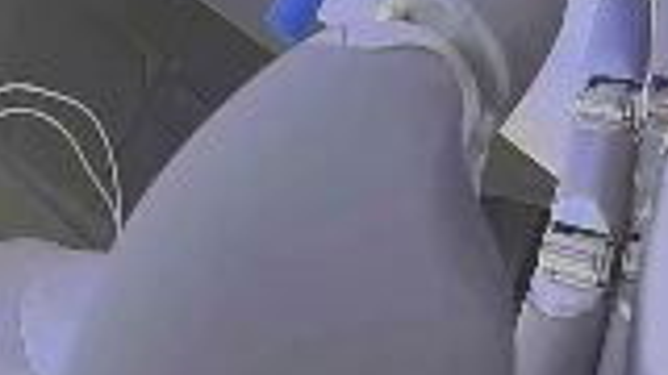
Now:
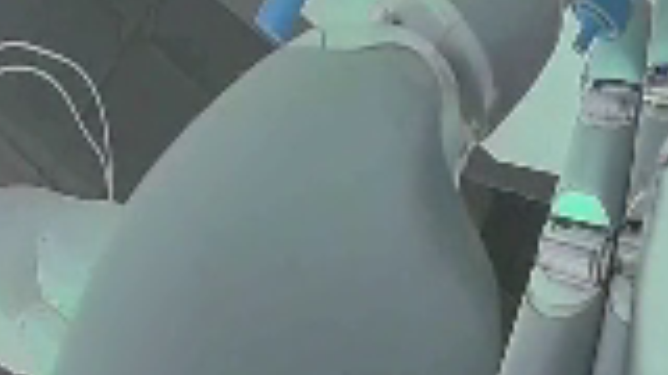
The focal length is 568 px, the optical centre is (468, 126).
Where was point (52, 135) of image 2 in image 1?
[75, 184]
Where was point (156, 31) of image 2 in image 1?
[182, 71]
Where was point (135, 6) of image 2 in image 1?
[159, 47]
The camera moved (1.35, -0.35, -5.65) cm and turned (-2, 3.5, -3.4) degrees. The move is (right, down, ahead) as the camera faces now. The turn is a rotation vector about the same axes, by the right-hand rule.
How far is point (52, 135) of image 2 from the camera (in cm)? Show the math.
Match in image 1: (75, 184)
Lens distortion: too large to triangulate
Depth by eye: about 107.1 cm
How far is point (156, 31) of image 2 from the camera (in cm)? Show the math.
Match in image 1: (182, 71)
Lens distortion: too large to triangulate
Depth by eye: about 122.7 cm
